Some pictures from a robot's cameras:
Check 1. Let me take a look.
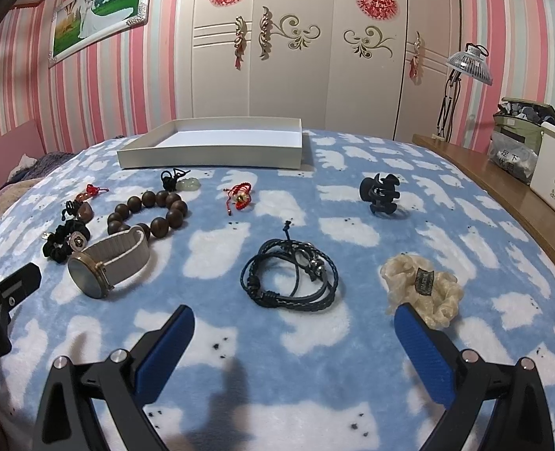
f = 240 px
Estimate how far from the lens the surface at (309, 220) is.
24.7 centimeters
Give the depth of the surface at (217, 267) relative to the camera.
18.8 centimeters
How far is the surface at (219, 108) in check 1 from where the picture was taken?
115.2 centimeters
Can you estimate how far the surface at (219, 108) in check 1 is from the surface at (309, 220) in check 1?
114.7 centimeters
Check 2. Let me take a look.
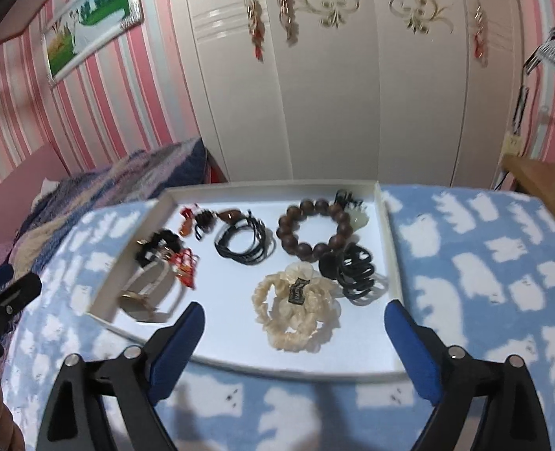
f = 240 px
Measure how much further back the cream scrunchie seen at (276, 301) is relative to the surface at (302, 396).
6.8 centimeters
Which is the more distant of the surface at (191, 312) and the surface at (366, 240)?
The surface at (366, 240)
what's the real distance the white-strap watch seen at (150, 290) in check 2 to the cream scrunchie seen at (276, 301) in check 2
13.4 centimeters
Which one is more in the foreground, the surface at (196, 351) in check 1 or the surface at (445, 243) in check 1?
The surface at (196, 351) in check 1
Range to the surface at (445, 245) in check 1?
21.4 centimeters
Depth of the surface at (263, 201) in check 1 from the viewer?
27.7 centimeters
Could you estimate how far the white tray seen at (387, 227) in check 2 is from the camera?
23.8 centimeters
